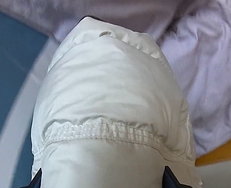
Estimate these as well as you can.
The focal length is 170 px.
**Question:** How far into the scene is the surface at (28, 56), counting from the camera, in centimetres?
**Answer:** Approximately 19.7 centimetres.

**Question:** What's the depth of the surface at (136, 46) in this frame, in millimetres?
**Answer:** I'd estimate 132 millimetres.

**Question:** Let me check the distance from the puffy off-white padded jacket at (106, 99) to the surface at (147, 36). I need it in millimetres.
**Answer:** About 84 millimetres.

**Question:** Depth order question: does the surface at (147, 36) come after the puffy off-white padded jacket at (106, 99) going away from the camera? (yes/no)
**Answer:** Yes.

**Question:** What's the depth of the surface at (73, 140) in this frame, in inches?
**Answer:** Around 3.2 inches.

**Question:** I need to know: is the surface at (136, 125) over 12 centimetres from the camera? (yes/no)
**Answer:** No.

